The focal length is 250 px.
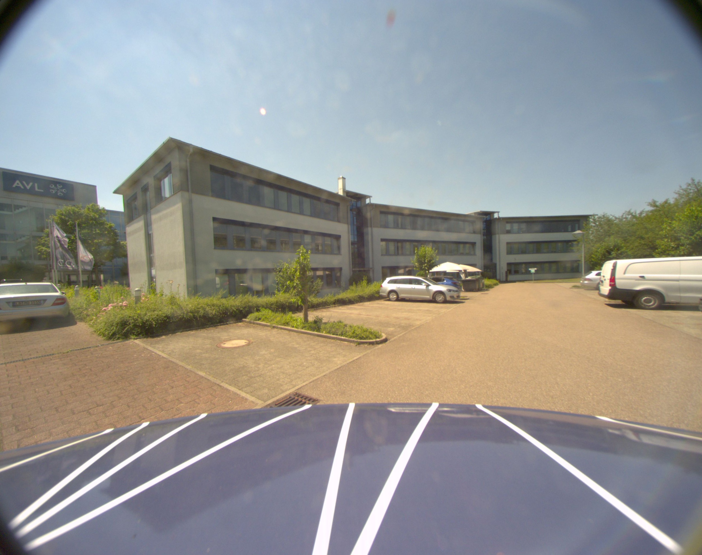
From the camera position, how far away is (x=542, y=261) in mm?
38672

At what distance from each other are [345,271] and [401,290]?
38.6ft

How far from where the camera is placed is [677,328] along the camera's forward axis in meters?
6.61

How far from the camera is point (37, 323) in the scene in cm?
790

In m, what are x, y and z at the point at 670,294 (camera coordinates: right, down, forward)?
(11.04, 0.49, 8.56)

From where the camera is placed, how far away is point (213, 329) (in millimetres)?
7618

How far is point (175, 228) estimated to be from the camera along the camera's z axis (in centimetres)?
1446

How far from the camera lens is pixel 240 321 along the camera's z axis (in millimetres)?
8398

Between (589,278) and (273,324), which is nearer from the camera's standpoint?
(273,324)

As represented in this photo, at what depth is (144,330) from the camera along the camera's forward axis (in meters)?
6.18

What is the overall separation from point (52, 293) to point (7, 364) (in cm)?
482

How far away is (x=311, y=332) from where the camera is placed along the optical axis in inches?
261

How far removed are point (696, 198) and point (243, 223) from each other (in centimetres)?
3531

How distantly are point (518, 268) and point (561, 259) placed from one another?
7.10 metres

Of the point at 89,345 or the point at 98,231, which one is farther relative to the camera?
the point at 98,231

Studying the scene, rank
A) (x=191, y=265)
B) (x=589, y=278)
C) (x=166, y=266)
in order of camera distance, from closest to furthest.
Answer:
(x=191, y=265) < (x=166, y=266) < (x=589, y=278)

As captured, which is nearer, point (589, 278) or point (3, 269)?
point (589, 278)

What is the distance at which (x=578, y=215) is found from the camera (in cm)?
3803

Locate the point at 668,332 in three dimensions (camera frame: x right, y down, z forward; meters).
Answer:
(8.21, 1.34, 6.39)

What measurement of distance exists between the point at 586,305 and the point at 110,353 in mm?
17283

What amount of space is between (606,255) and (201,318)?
26.5 metres

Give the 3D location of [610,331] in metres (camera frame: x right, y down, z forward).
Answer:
(6.99, 1.38, 6.69)

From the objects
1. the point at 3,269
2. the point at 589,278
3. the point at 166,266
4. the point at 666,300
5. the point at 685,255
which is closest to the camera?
the point at 666,300
